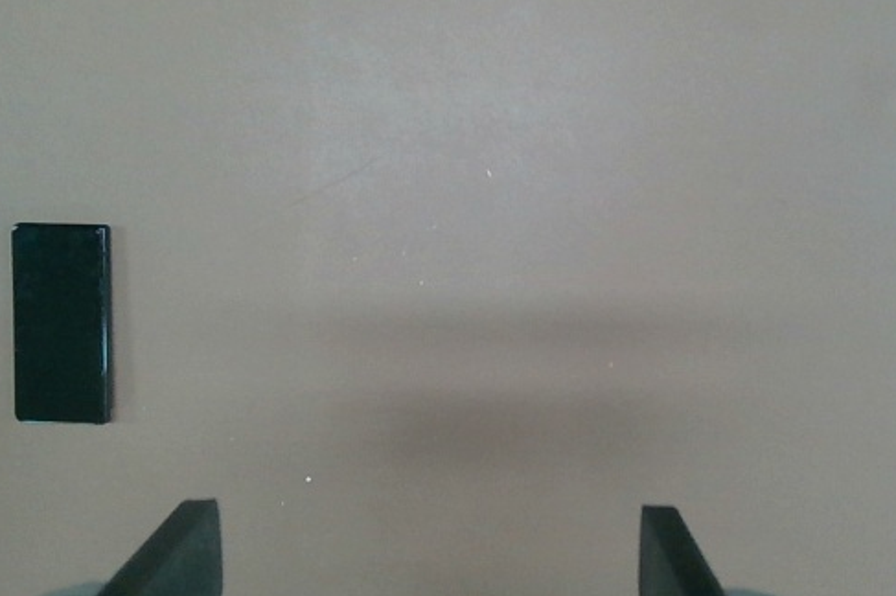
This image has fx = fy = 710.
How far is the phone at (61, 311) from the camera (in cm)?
56.4
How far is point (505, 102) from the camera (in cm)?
54.4
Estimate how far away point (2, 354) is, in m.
0.560
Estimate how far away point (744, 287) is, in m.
0.559
